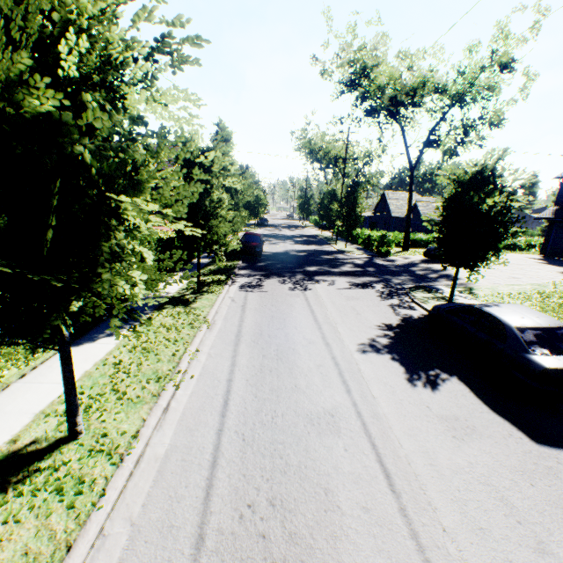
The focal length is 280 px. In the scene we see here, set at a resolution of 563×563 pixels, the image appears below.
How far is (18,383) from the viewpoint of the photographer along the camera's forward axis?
5.82 m

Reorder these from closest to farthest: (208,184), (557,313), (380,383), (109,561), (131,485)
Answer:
1. (109,561)
2. (131,485)
3. (380,383)
4. (208,184)
5. (557,313)

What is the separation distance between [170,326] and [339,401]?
559cm

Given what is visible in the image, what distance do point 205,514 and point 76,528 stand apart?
149 cm

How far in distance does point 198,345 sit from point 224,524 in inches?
193

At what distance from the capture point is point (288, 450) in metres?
4.74

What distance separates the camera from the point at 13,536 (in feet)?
10.7

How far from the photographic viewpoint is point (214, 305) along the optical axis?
1089cm

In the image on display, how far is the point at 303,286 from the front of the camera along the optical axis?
14703mm

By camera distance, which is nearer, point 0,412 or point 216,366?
point 0,412

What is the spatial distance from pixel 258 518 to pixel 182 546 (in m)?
0.94

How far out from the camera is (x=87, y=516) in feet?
11.5

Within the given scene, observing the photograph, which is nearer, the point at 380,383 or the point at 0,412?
the point at 0,412

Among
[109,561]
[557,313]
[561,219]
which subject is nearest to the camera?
[109,561]

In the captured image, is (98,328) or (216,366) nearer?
(216,366)

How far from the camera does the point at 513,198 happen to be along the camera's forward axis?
10555 mm

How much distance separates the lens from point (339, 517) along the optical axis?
148 inches

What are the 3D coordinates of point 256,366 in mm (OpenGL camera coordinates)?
(-639, -2164, -7176)

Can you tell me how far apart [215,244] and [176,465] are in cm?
886

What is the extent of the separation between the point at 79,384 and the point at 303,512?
200 inches

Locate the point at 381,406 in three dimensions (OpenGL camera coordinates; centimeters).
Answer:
(211, -265, -595)

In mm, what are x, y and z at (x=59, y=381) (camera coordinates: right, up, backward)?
(-4722, -2123, -5984)

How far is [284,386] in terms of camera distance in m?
6.43
